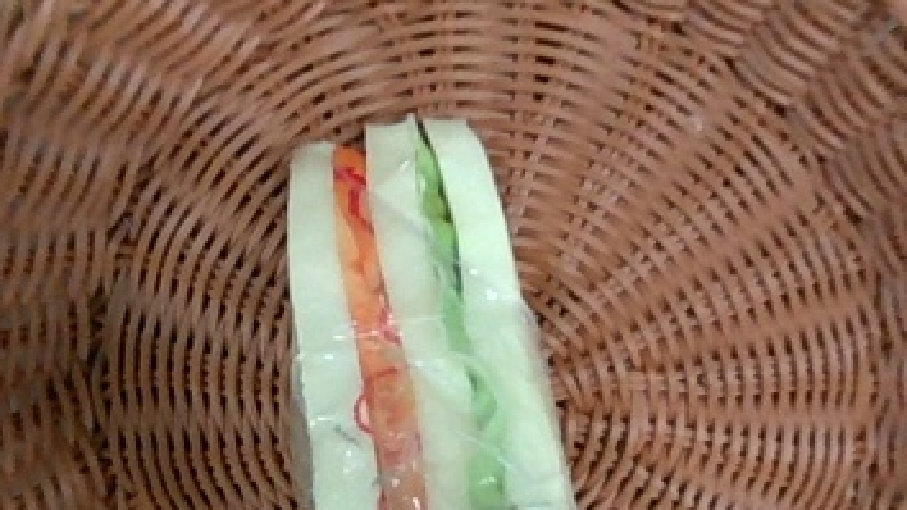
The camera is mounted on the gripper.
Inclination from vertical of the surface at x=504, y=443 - 42 deg
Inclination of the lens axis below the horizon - 83 deg
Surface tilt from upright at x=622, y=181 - 81 deg
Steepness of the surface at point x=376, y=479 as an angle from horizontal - 42 deg
